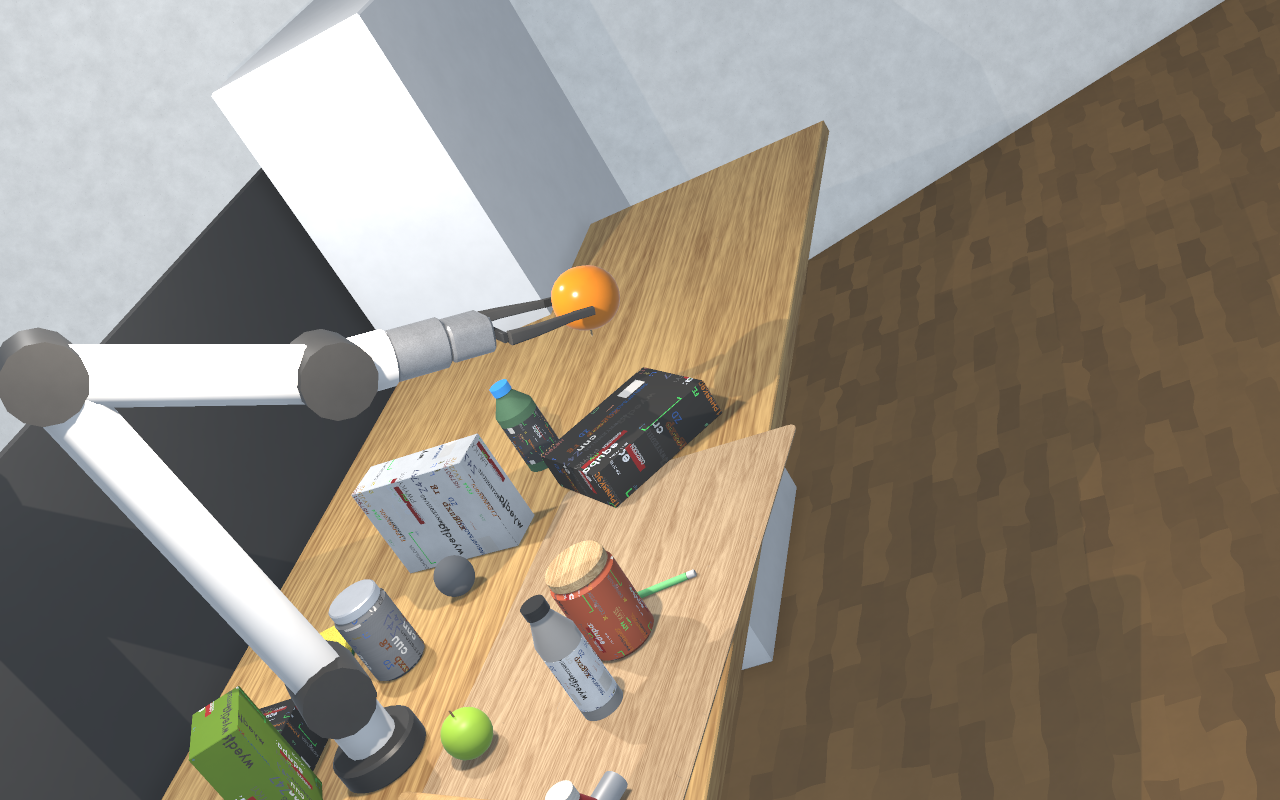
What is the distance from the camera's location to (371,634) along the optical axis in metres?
1.908

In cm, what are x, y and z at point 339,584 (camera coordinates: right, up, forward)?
(-46.0, -28.2, 227.1)

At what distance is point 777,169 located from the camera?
2.767 meters

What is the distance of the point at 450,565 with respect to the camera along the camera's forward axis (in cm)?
201.3

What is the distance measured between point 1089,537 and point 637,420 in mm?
1279

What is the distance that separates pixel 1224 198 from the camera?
3.727 meters

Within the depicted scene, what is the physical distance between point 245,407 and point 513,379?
0.455 metres

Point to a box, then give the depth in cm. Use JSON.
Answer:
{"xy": [444, 504], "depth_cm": 207.0}

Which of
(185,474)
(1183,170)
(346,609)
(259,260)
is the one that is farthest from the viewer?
(1183,170)

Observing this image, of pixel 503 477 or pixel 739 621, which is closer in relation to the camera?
pixel 739 621

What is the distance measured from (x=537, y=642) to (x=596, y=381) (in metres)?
0.850

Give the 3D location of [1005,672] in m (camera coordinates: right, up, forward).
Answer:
(0.678, -0.505, 2.753)

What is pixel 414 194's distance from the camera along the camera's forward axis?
2666 millimetres

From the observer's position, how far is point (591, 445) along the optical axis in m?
2.070

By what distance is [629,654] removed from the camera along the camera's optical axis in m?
1.713

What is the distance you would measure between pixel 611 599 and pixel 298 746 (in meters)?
0.479

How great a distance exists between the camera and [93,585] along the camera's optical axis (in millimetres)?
2028

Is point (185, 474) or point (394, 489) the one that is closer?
point (394, 489)
